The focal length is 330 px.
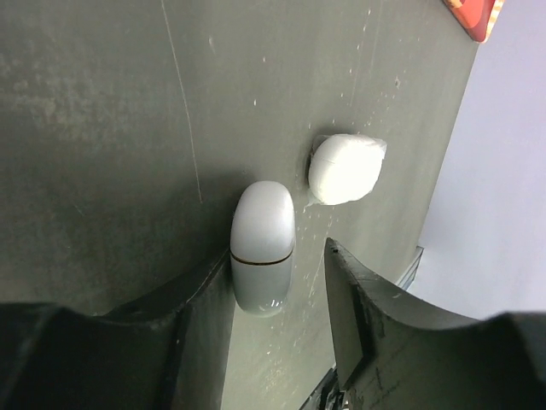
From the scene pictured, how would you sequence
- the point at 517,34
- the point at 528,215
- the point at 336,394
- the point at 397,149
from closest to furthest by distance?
the point at 397,149, the point at 336,394, the point at 517,34, the point at 528,215

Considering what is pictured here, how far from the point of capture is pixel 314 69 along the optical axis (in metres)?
0.162

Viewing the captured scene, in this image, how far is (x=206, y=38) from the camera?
10.7cm

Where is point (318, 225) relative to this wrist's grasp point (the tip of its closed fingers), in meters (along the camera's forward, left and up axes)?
(0.077, -0.027, 0.005)

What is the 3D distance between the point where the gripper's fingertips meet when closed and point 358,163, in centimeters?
7.5

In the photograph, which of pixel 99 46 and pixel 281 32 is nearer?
pixel 99 46

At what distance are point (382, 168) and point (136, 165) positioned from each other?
243 millimetres

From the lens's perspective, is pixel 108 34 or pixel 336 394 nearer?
pixel 108 34

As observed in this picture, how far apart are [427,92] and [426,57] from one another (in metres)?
0.048

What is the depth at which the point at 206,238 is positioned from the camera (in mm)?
138

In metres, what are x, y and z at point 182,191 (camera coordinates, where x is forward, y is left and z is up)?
(0.119, 0.034, 0.005)

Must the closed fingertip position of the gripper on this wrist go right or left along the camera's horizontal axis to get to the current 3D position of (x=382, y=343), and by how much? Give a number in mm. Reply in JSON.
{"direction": "right", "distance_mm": 20}

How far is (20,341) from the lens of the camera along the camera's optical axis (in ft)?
0.109

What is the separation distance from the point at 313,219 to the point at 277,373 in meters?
0.129

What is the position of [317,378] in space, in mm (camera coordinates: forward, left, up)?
(358, -44, -187)

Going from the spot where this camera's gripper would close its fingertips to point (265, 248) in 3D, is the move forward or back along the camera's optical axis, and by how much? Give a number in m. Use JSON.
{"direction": "back", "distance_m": 0.025}

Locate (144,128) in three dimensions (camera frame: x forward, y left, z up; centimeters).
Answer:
(9.9, 4.0, 2.3)

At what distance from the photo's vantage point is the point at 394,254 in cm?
47.1

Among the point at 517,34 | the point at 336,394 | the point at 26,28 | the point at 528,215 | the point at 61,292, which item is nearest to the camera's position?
the point at 26,28

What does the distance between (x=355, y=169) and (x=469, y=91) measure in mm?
491

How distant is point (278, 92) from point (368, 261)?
0.268m

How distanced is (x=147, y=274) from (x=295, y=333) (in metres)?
0.169

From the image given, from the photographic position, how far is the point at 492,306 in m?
0.629

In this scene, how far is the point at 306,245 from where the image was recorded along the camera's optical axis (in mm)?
221

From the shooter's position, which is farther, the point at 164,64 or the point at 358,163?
the point at 358,163

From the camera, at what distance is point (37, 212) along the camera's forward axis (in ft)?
0.273

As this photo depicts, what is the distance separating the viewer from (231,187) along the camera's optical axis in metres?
0.141
